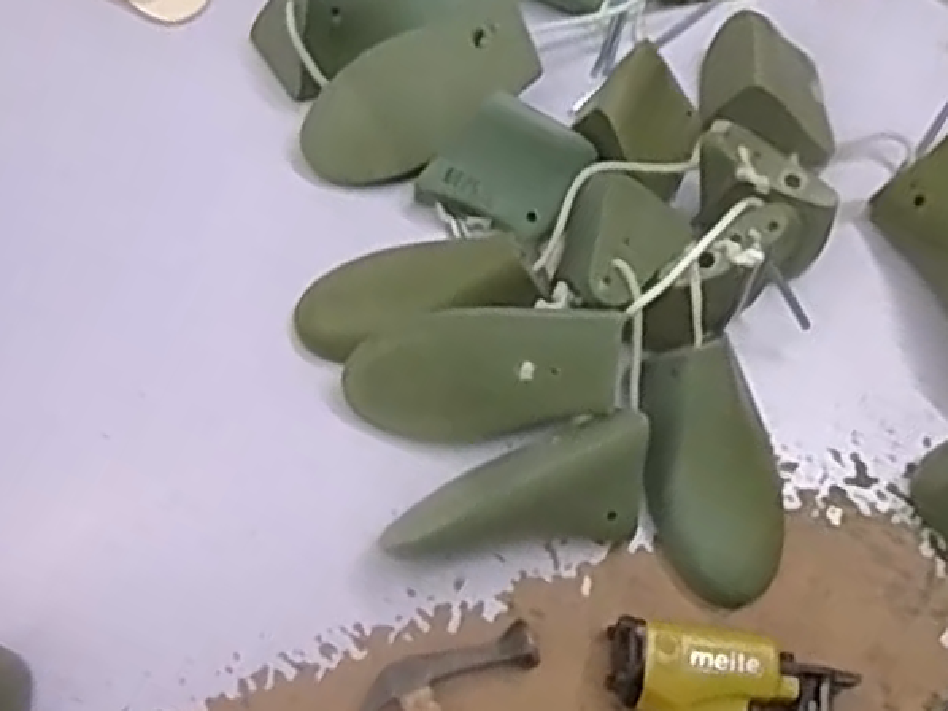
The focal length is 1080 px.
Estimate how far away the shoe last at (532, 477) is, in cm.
66.2
